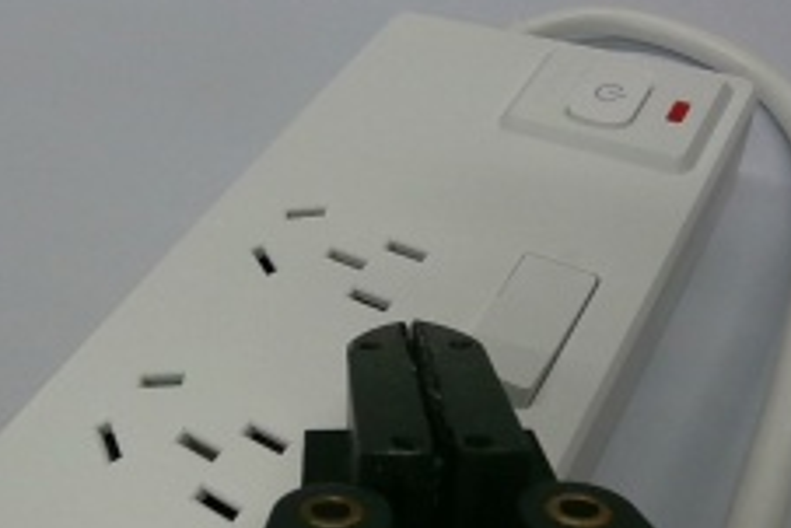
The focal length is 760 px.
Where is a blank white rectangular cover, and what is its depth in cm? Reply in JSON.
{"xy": [540, 323], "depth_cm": 12.3}
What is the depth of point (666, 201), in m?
0.137
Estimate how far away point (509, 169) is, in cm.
14.7
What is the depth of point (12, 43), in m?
0.257
